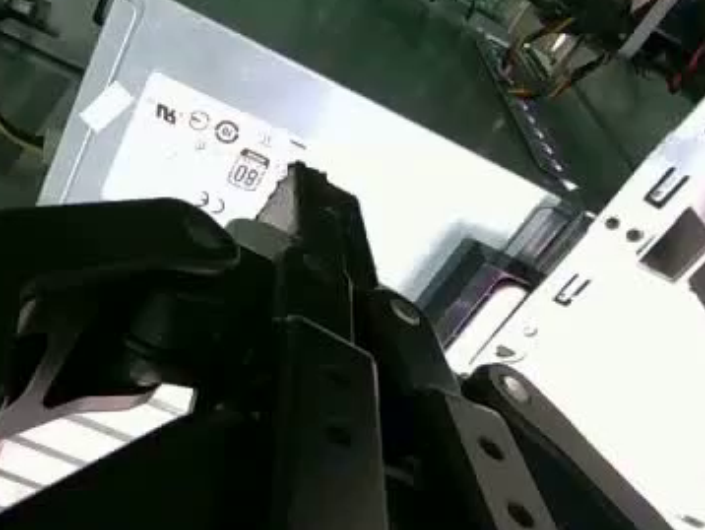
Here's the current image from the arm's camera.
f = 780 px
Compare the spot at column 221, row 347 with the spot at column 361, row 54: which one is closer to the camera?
spot at column 221, row 347
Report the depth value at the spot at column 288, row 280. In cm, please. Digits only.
11.5
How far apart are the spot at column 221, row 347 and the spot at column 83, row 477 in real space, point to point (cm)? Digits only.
4.1
